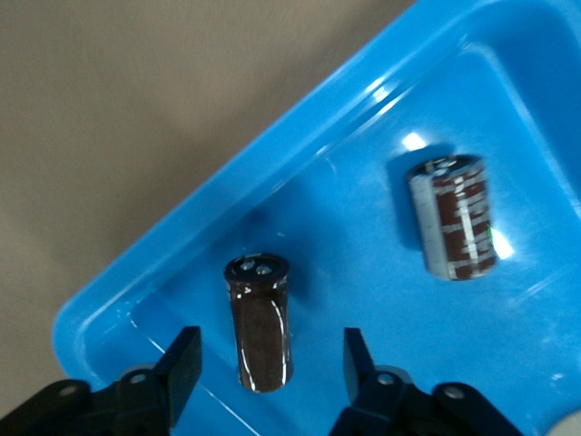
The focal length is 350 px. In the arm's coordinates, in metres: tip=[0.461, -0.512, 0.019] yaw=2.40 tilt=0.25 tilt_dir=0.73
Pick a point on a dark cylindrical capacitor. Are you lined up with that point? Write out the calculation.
Dark cylindrical capacitor: pixel (260, 320)
Spot straight below the gripper: (271, 354)
Offset right in the image ≈ -0.004 m
Offset up in the image ≈ 0.021 m
Image right, in the arm's axes = (cos(yaw), sin(yaw)) = (cos(2.40), sin(2.40)) = (-0.737, 0.675)
Image up, in the arm's axes = (-sin(yaw), cos(yaw)) = (-0.675, -0.737)
Move = offset right · image right + offset up · image up = -0.004 · (-0.737, 0.675) + 0.021 · (-0.675, -0.737) = (-0.011, -0.018) m
New position = tip + move = (0.461, -0.512) + (-0.011, -0.018) = (0.450, -0.530) m
Length of the move = √((-0.011)² + (-0.018)²) = 0.021 m
Lined up (within 0.02 m)? 0.021 ≥ 0.02, so no
